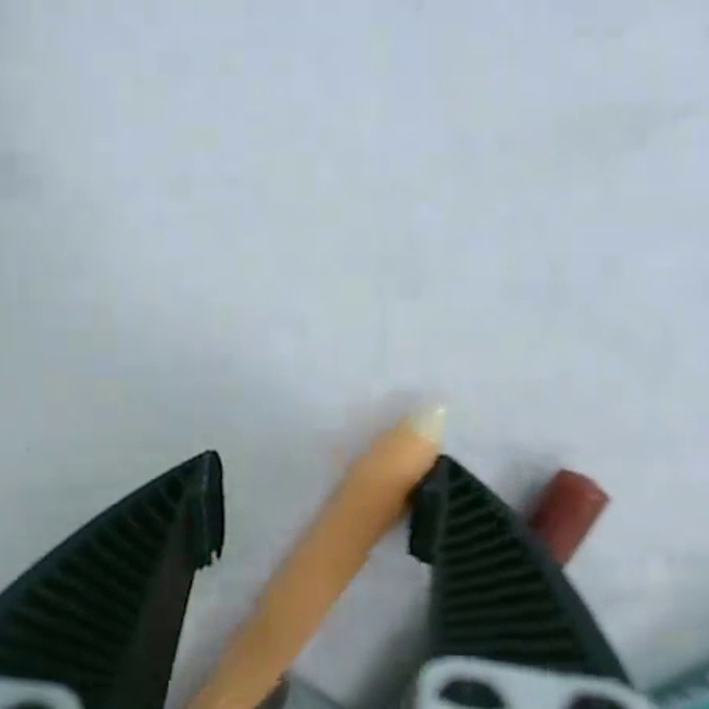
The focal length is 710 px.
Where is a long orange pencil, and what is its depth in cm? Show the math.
Position in the image: (315, 575)
Opposite edges: (279, 566), (333, 604)
Size in the image = sqrt((333 - 279)^2 + (604 - 566)^2) = 66 px
Physical size ≈ 1.3 cm
Depth = focal length * physical size / size in the image = 710 * 1.3 / 66 = 14.0 cm
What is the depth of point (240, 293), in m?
0.14
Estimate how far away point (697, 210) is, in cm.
12.2
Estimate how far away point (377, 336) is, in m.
0.14
